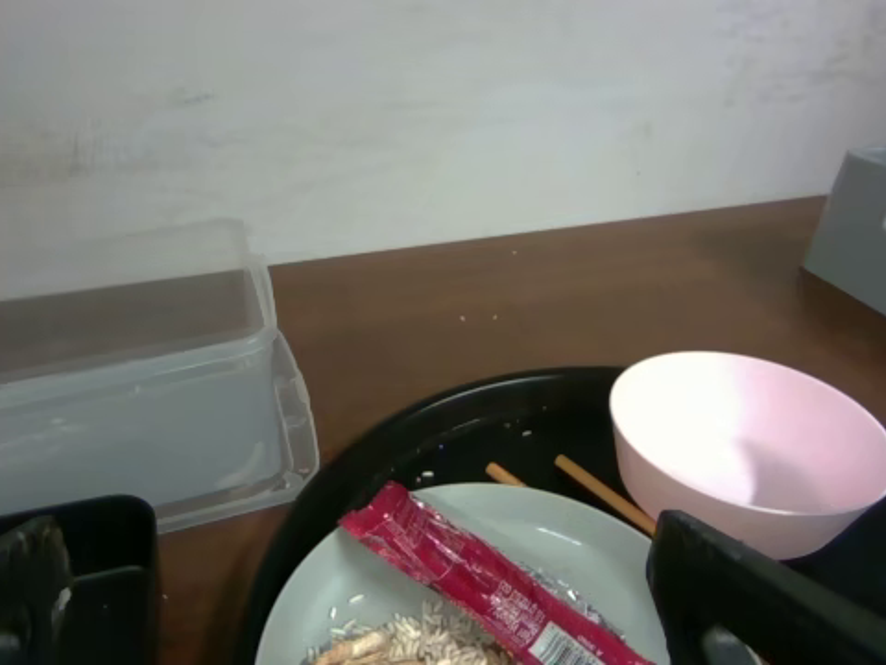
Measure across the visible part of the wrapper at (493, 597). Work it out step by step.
Actual size: about 3.0 cm
Opposite edges: (478, 621), (516, 564)
Size in pixels = sqrt((516 - 478)^2 + (621 - 564)^2) = 69 px
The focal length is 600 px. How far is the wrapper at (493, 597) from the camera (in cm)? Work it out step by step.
Distance from the camera = focal length * actual size / size in pixels = 600 * 3.0 / 69 = 26.1 cm
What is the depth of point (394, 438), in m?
0.35
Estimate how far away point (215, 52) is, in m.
0.52
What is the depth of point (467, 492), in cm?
30.4
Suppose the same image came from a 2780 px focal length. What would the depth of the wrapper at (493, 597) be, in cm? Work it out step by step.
Distance from the camera = focal length * actual size / size in pixels = 2780 * 3.0 / 69 = 120.9 cm
